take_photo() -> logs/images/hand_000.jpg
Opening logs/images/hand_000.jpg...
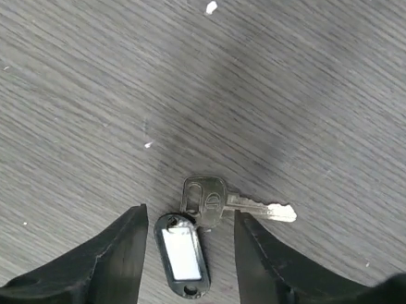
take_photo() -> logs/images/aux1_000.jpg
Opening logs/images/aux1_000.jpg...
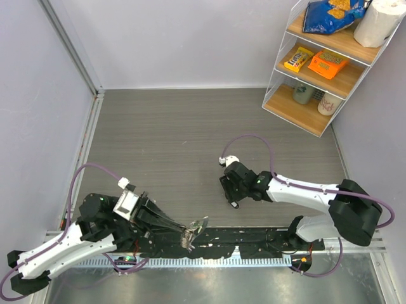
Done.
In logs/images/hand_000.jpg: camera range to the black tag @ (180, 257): 17.2 centimetres
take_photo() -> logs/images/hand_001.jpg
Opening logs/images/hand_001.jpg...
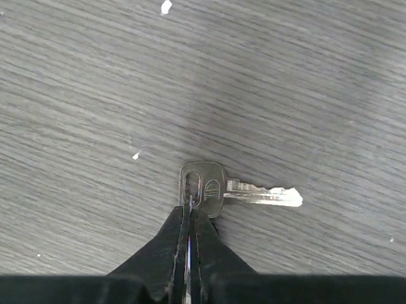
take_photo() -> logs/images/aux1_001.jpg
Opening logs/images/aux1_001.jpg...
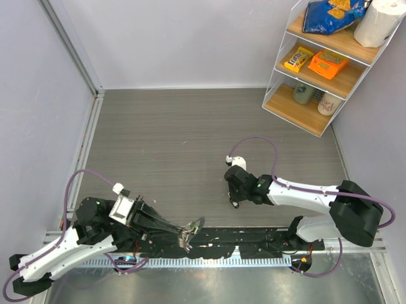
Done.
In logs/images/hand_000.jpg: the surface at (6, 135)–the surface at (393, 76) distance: 16.9 centimetres
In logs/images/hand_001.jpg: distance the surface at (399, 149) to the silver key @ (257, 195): 5.9 centimetres
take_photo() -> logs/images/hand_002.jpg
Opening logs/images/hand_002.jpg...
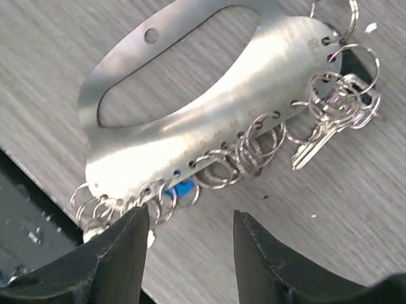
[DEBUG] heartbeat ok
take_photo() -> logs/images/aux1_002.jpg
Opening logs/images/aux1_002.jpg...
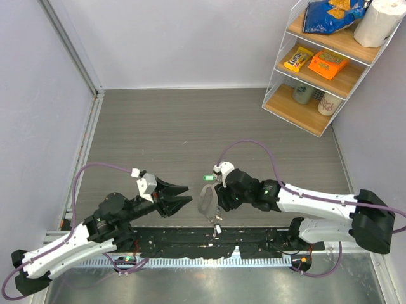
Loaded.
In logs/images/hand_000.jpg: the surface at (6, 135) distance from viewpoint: 16.6 centimetres
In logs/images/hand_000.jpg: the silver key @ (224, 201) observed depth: 16.5 centimetres
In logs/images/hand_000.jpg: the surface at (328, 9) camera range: 14.1 centimetres
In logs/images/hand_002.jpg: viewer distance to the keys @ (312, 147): 18.8 centimetres
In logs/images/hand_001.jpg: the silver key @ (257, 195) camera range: 15.6 centimetres
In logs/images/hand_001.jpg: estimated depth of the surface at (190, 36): 14.4 centimetres
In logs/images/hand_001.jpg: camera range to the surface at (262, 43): 14.1 centimetres
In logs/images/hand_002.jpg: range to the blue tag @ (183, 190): 20.4 centimetres
